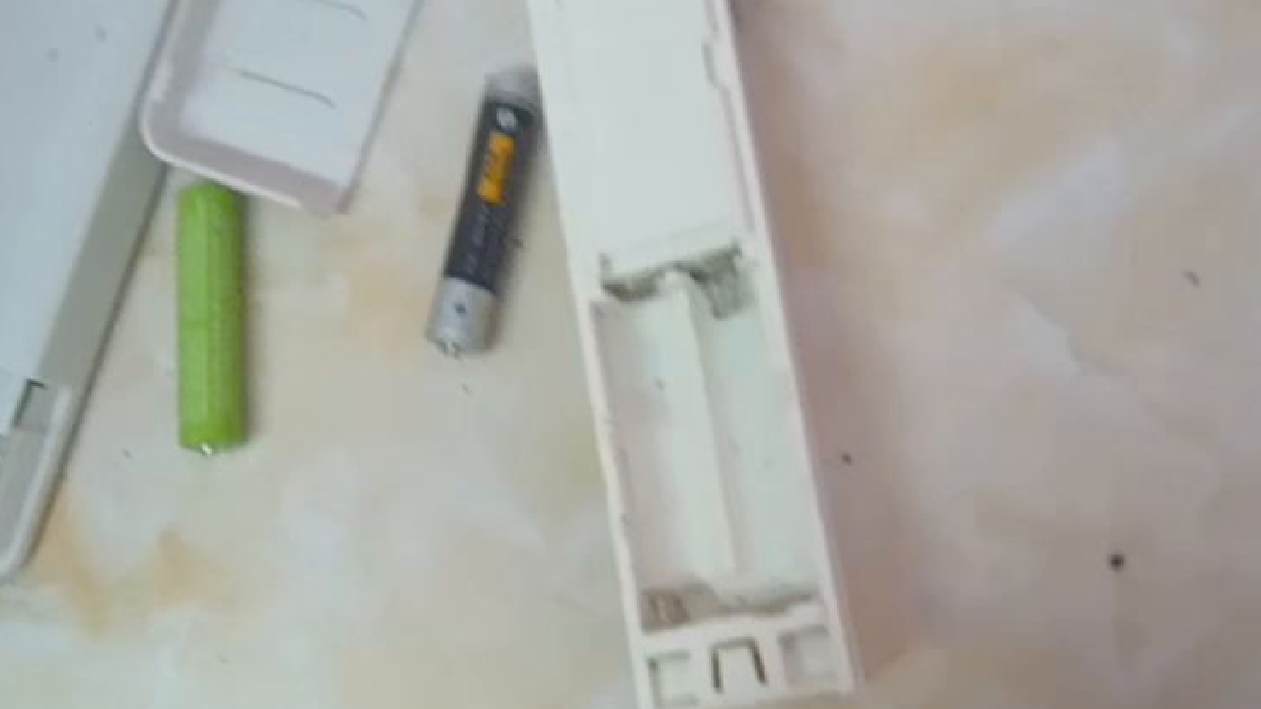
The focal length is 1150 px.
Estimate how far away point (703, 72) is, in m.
0.163
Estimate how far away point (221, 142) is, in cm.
21.1
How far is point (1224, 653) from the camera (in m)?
0.158
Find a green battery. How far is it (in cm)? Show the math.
Pixel: (202, 210)
Opposite edges: (209, 183), (213, 451)
Size in the image = sqrt((213 - 209)^2 + (451 - 183)^2) = 268 px
True size ≈ 4.5 cm
Distance from the camera = focal length * true size / size in the image = 1150 * 4.5 / 268 = 19.3 cm
